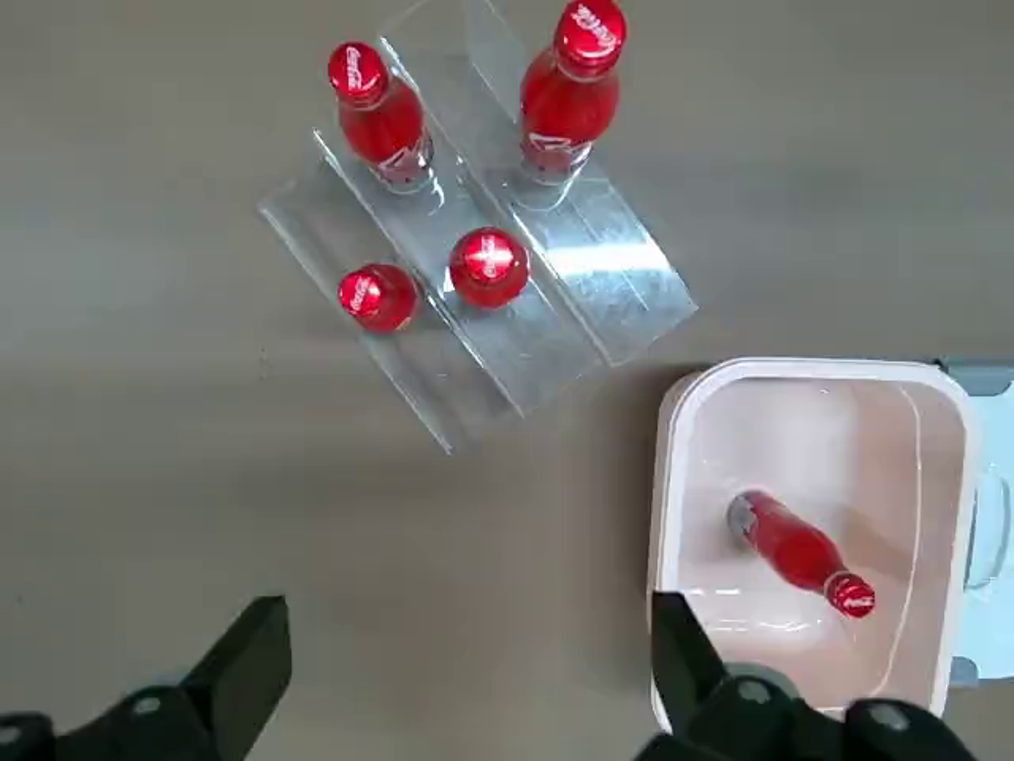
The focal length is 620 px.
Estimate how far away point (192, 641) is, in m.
0.619
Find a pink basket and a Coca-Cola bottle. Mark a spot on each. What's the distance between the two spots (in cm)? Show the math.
Pink basket: at (680, 476), depth ≈ 46.3 cm
Coca-Cola bottle: at (799, 552), depth ≈ 49.3 cm
Gap in the image plane ≈ 12.5 cm
Depth gap = 49.3 − 46.3 = 3.0 cm
Total distance = √(gap in the image plane² + depth gap²) = √(12.5² + 3.0²) = 12.9 cm
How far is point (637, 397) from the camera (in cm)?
59.4
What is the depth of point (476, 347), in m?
0.581
